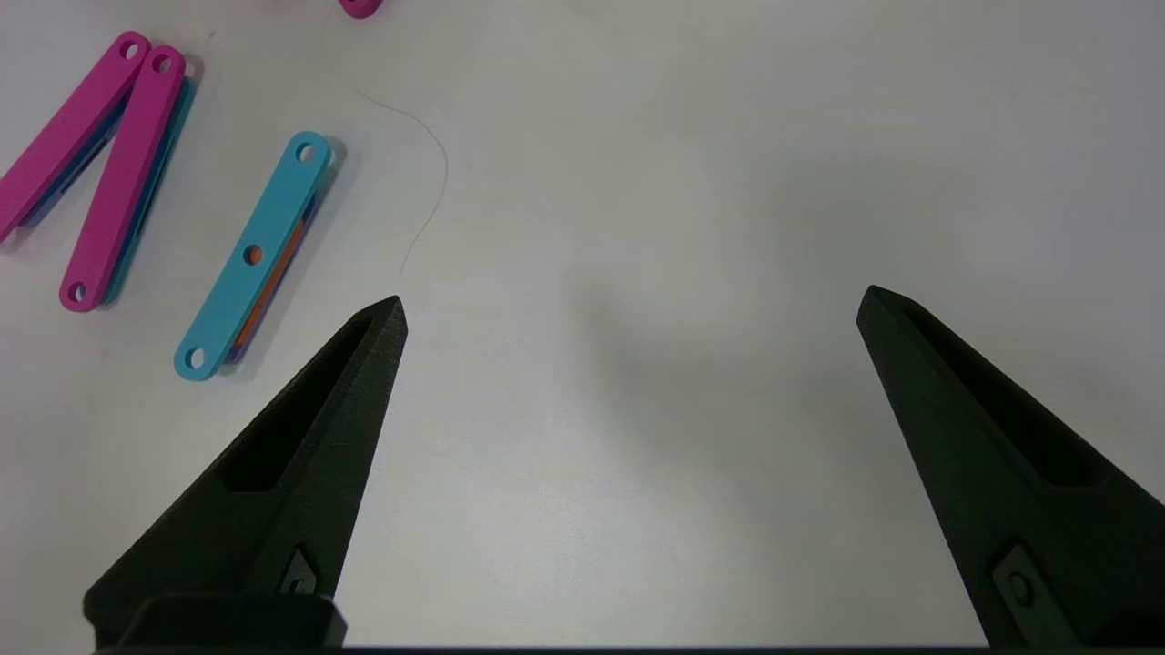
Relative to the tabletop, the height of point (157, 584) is 17.6 cm.
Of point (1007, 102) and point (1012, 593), point (1007, 102) is lower.
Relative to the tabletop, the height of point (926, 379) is 13.3 cm.
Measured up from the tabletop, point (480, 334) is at 0.0 cm.
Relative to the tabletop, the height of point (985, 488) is 14.5 cm.
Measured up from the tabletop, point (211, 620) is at 18.0 cm.
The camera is 23.6 cm above the tabletop.
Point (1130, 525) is 15.7 cm above the tabletop.
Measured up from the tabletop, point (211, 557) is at 17.3 cm.
